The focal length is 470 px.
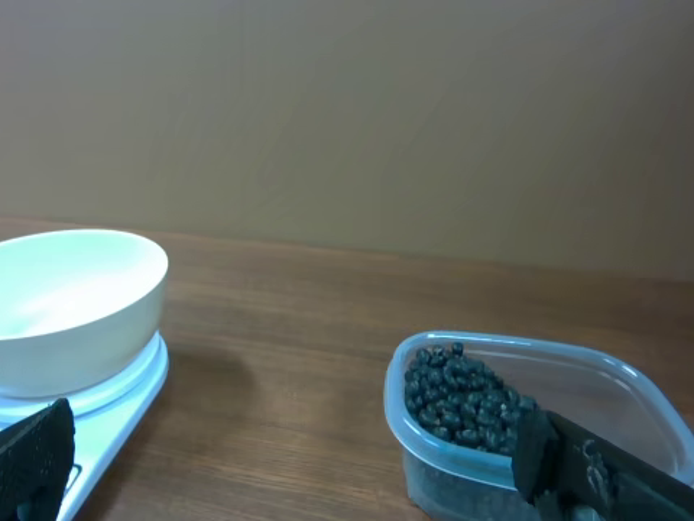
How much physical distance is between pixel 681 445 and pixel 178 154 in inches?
23.24

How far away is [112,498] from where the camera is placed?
0.901 feet

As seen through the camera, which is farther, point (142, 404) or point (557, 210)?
point (557, 210)

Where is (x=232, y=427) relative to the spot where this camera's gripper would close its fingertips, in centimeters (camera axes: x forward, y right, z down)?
(24.1, -7.5, 8.7)

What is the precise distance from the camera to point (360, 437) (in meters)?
0.338

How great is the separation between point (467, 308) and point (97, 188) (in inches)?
21.04

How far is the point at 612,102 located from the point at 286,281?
1.346ft

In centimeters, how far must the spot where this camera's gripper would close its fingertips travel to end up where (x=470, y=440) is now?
18.4

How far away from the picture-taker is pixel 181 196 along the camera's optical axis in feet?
2.108

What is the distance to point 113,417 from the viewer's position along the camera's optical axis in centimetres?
30.4

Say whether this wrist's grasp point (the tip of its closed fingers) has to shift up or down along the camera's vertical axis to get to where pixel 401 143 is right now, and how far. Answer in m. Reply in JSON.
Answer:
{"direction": "up", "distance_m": 0.177}

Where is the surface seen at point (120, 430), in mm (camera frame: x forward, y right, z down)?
(298, -150, 113)

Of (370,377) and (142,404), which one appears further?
(370,377)

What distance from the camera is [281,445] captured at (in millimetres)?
326

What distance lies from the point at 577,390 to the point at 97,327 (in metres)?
0.314

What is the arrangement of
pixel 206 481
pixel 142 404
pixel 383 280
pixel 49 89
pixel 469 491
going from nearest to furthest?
pixel 469 491, pixel 206 481, pixel 142 404, pixel 383 280, pixel 49 89

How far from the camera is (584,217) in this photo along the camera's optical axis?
0.594 meters

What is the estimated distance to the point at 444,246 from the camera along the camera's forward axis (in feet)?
2.063

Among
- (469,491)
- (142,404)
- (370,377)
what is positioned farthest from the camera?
(370,377)

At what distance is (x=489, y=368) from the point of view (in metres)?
0.309

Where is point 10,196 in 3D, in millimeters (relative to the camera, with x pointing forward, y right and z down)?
(673, -519, -100)

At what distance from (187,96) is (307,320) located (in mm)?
337

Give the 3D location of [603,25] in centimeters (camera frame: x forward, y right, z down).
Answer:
(51.0, 26.5, -24.4)

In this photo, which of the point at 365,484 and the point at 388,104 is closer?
the point at 365,484

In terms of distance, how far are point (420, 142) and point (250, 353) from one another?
0.329 meters

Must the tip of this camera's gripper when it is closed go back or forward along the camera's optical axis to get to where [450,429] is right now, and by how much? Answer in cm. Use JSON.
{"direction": "forward", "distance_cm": 16.3}

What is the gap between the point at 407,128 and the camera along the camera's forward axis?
573mm
